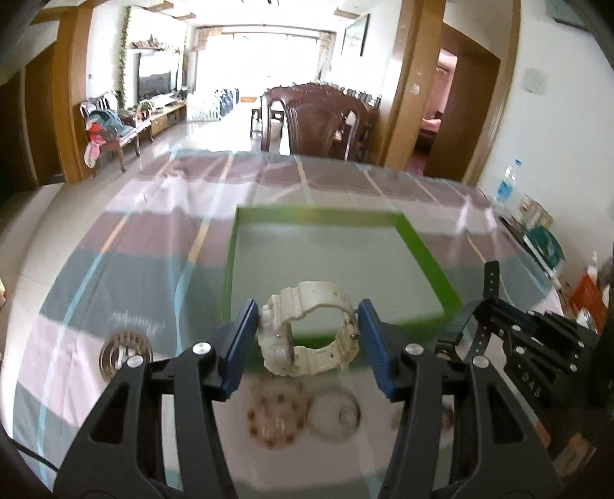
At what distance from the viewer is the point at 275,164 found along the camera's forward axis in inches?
25.26

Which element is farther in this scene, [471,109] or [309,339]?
[471,109]

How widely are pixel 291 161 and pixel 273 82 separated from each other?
17.283 feet

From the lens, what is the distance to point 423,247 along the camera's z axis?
329 millimetres

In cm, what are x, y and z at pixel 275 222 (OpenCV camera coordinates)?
(-4.9, -3.3, 36.0)

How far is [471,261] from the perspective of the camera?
17.26 inches

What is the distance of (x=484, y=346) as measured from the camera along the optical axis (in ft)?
0.462

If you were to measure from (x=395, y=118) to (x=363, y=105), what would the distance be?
1.370 meters

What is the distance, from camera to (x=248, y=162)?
0.632 metres

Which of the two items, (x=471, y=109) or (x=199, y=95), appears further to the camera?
(x=199, y=95)

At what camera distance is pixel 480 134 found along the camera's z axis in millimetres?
2039

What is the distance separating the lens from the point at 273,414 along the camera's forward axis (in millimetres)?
192

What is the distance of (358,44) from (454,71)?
5.195 ft

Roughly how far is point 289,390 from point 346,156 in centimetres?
96.6

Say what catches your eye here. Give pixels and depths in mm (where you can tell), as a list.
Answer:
- bench (115, 269): 285 mm
- white watch (307, 330)
- green tray (423, 252): 328 mm

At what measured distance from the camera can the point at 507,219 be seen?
1.953 ft

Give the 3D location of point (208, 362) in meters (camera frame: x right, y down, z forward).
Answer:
(-0.035, 0.041, 0.070)

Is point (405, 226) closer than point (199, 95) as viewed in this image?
Yes
